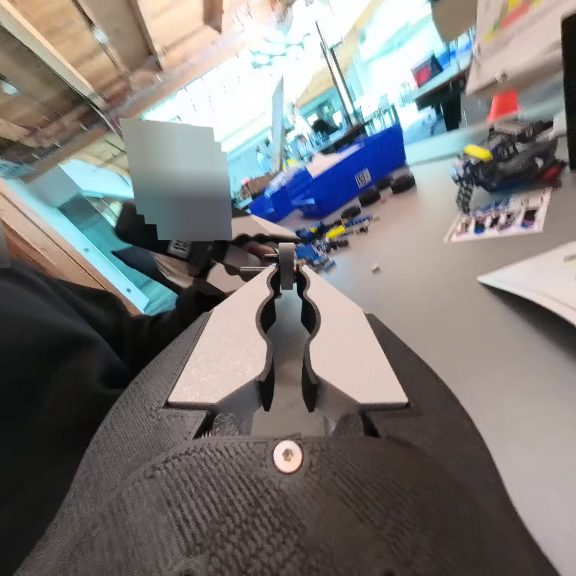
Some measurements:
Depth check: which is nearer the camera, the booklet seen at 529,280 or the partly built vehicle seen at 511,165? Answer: The booklet.
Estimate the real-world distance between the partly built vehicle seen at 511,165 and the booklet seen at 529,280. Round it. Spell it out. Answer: Eighteen centimetres.
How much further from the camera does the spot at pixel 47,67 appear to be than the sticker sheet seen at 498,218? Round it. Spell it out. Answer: Two hundred eighty-eight centimetres.
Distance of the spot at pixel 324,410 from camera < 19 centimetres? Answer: Yes.
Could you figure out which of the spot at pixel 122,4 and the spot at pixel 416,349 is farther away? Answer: The spot at pixel 122,4.
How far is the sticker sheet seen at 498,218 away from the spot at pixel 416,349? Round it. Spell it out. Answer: Nineteen centimetres.
